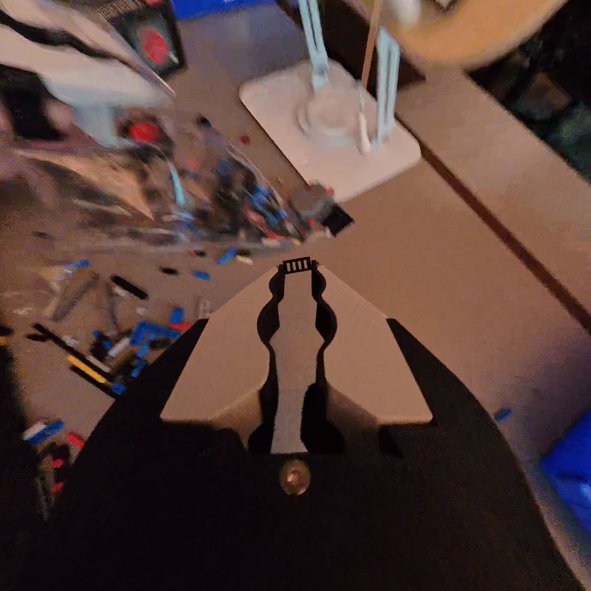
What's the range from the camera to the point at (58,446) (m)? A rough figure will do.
0.22 metres
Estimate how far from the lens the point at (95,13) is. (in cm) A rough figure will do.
29 centimetres
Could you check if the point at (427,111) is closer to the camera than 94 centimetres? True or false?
true
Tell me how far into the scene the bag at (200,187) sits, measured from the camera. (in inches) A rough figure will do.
11 inches
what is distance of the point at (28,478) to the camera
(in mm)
201 millimetres
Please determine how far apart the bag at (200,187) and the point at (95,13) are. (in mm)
240 millimetres
